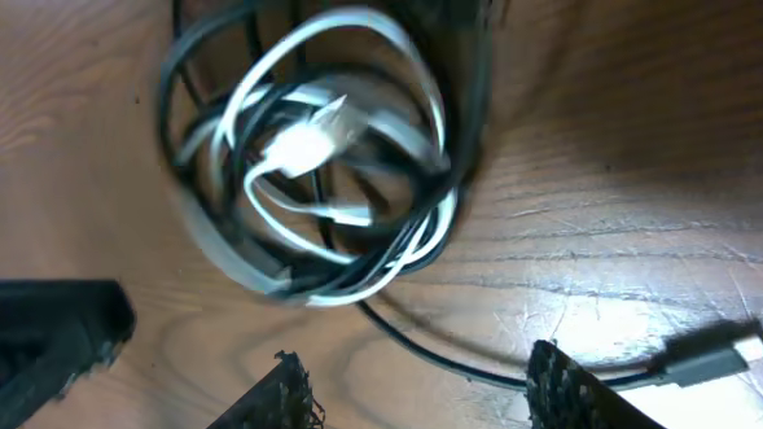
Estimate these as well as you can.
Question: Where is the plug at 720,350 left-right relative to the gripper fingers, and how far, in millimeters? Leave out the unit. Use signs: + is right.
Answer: 99

